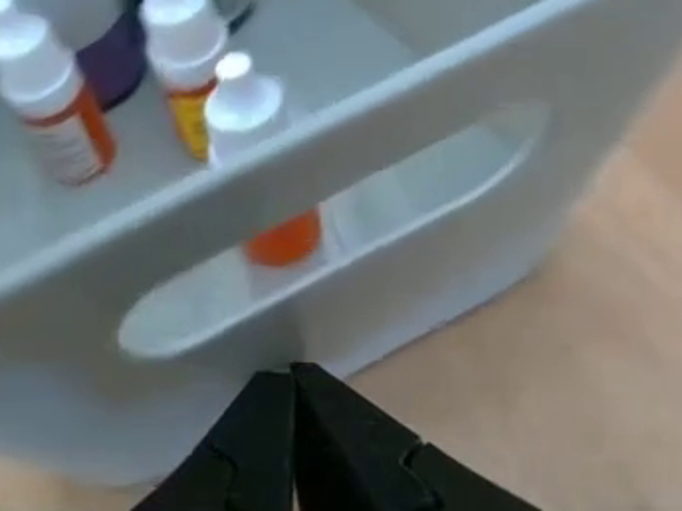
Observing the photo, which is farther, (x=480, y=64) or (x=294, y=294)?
(x=294, y=294)

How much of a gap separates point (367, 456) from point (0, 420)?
0.046 metres

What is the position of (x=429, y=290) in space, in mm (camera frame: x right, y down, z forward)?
(15, 6, 118)

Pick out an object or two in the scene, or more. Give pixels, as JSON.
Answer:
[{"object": "slotted handle", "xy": [328, 260]}]

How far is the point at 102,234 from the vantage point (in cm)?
5.9

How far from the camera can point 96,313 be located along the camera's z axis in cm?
6.8

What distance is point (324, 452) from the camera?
0.081 metres

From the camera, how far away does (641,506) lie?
0.120m

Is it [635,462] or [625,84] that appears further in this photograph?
[635,462]

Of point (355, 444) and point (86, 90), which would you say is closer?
point (355, 444)

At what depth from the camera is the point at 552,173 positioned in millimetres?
106

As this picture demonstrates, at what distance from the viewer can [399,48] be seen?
0.179 m

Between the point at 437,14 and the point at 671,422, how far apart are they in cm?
10.2

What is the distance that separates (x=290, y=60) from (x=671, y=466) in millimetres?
129

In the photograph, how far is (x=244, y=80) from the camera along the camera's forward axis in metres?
0.117

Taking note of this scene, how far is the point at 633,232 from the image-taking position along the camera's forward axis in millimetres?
151

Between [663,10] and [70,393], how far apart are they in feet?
0.282

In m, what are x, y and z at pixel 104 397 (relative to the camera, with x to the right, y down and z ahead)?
(-0.033, 0.020, 0.085)
